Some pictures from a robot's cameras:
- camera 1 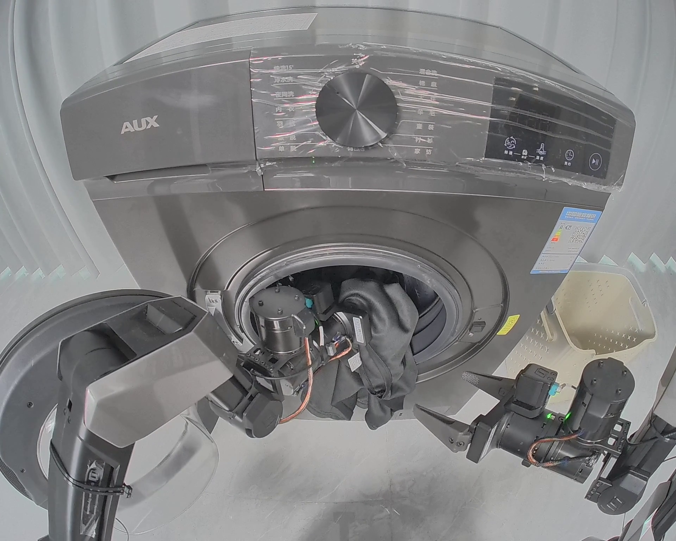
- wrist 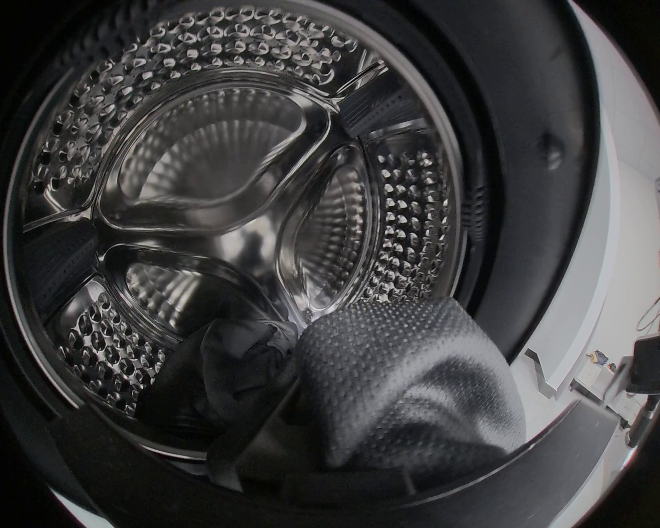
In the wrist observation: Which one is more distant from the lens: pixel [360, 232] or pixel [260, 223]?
pixel [360, 232]

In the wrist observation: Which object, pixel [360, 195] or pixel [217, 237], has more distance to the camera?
pixel [360, 195]

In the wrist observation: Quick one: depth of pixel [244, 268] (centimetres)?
24.7cm

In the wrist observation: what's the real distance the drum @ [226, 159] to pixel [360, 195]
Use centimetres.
25.2cm

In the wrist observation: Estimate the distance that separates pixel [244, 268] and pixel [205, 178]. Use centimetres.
13.8cm

